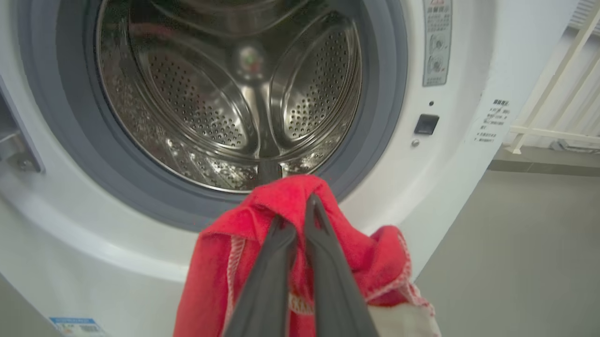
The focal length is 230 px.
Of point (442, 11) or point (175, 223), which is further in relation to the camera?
point (175, 223)

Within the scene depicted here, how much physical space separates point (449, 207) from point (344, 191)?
0.13 meters

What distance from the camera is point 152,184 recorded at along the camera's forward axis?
0.27 meters

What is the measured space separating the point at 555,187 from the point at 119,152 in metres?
2.00

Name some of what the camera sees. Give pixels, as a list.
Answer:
- hinge bracket (14, 149)
- red cloth (347, 252)

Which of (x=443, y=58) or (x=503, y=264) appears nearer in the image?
(x=443, y=58)

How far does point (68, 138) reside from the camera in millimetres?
192

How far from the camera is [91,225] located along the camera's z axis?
0.25 metres

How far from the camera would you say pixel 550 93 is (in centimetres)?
111.7

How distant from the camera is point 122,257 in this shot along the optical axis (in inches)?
10.66

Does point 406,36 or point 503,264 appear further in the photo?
point 503,264

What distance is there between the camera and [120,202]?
0.25 meters

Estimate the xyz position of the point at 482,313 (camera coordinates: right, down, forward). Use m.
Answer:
(0.508, 0.376, 0.611)

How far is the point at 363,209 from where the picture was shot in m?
0.30

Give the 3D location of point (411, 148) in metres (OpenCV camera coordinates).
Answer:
(0.124, -0.035, 0.254)

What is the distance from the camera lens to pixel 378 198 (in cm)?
29.1

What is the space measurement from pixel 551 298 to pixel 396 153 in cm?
94.0

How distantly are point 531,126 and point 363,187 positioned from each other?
1557 mm
